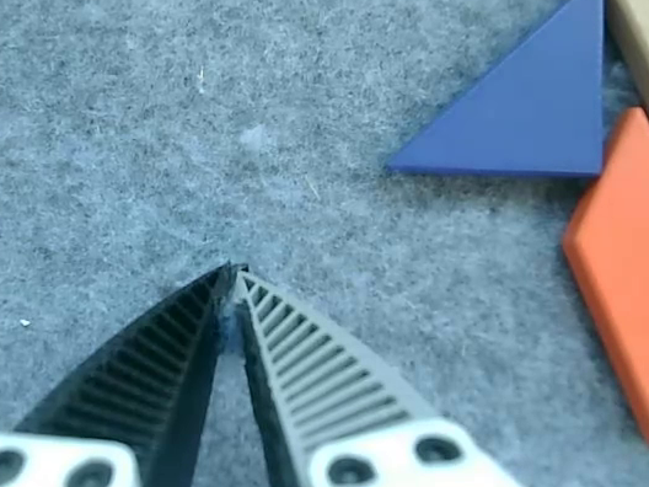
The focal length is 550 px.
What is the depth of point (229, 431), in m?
0.14
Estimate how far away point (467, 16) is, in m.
0.14
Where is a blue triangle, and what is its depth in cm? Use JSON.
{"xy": [530, 118], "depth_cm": 12.6}
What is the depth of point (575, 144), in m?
0.12
